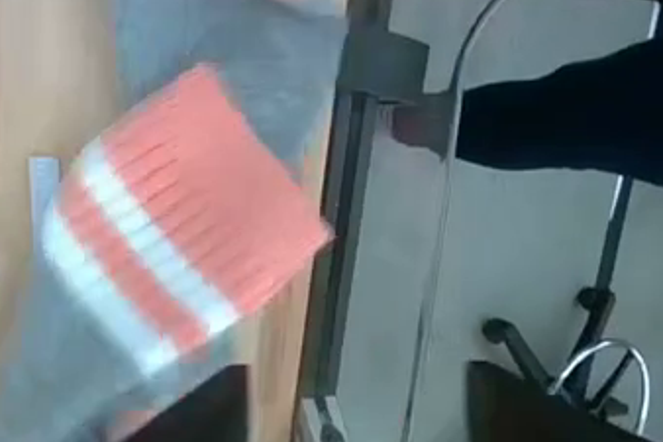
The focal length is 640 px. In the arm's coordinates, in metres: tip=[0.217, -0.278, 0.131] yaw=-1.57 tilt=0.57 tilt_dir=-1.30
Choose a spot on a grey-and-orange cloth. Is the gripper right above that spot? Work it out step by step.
Grey-and-orange cloth: at (157, 270)
Going straight down, the gripper lands at: (133, 271)
Offset right in the picture ~ 0.009 m
Offset up in the picture ~ 0.000 m
Picture right, in the arm's axes = (cos(yaw), sin(yaw)) = (cos(-1.57), sin(-1.57)) = (0.001, -1.000)
Picture up, in the arm's axes = (-sin(yaw), cos(yaw)) = (1.000, 0.001)
Move = offset right * picture right + offset up * picture up = 0.009 * (0.001, -1.000) + 0.000 * (1.000, 0.001) = (0.000, -0.009) m
New position = tip + move = (0.217, -0.278) + (0.000, -0.009) = (0.217, -0.287) m
Length of the move = sqrt(0.000**2 + (-0.009)**2) = 0.009 m
Lined up (within 0.02 m)? 0.009 < 0.02, so yes
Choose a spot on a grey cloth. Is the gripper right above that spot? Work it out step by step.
Grey cloth: at (197, 20)
Going straight down, the gripper lands at: (133, 271)
Offset right in the picture ~ 0.030 m
Offset up in the picture ~ 0.087 m
Picture right, in the arm's axes = (cos(yaw), sin(yaw)) = (cos(-1.57), sin(-1.57)) = (0.001, -1.000)
Picture up, in the arm's axes = (-sin(yaw), cos(yaw)) = (1.000, 0.001)
Move = offset right * picture right + offset up * picture up = 0.030 * (0.001, -1.000) + 0.087 * (1.000, 0.001) = (0.087, -0.030) m
New position = tip + move = (0.217, -0.278) + (0.087, -0.030) = (0.304, -0.308) m
Length of the move = sqrt(0.087**2 + (-0.030)**2) = 0.092 m
Lined up (within 0.02 m)? 0.092 >= 0.02, so no
